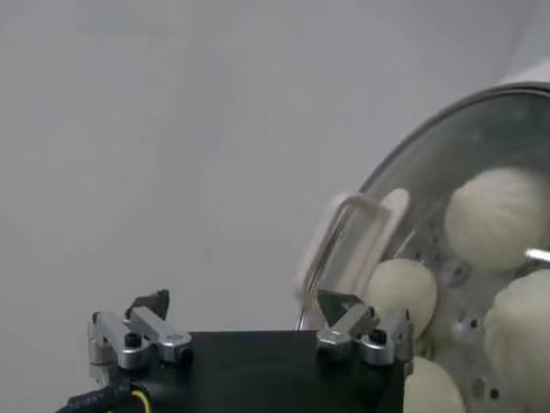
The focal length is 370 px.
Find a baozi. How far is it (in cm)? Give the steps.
Pixel: (506, 210)
Endpoints: (478, 175), (526, 248)
Size in pixels = √((526 − 478)² + (248 − 175)²) = 87 px
True size ≈ 5.9 cm
Distance from the camera = focal length × true size / size in pixels = 370 × 5.9 / 87 = 25.1 cm
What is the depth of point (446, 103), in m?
0.622
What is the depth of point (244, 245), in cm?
59.1
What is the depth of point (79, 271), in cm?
57.3
